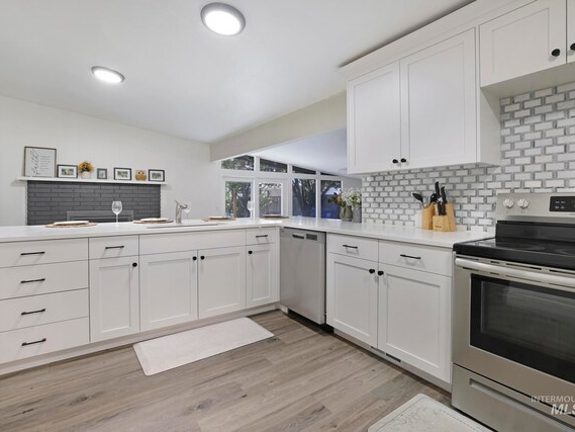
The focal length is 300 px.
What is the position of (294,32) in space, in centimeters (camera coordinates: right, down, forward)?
(5, -135, 224)

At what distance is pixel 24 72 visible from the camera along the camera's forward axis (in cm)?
346

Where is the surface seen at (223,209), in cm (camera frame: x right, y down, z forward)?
(-134, -13, 636)

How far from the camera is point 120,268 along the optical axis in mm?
2246

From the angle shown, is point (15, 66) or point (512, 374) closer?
point (512, 374)

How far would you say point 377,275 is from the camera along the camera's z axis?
2073mm

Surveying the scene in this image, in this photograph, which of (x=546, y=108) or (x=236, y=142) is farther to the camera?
(x=236, y=142)

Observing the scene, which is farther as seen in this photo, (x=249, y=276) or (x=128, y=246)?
(x=249, y=276)

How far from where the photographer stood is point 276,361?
2122 mm

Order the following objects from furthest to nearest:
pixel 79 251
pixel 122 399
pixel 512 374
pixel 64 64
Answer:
pixel 64 64 → pixel 79 251 → pixel 122 399 → pixel 512 374

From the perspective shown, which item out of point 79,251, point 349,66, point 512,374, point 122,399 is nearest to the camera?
point 512,374

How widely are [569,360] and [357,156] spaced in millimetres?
1804

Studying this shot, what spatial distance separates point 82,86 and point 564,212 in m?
4.80

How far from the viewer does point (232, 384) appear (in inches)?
73.2

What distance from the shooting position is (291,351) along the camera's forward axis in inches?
89.0

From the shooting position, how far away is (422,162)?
6.98ft

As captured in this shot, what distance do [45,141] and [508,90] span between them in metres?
5.78

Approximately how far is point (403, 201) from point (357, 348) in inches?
49.4

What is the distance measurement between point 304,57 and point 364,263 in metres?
1.75

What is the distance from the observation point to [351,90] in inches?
103

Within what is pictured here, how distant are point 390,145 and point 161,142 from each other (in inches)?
180

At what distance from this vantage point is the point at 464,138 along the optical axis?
1.90m

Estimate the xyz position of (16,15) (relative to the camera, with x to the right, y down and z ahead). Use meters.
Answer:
(-2.20, -1.62, 2.41)
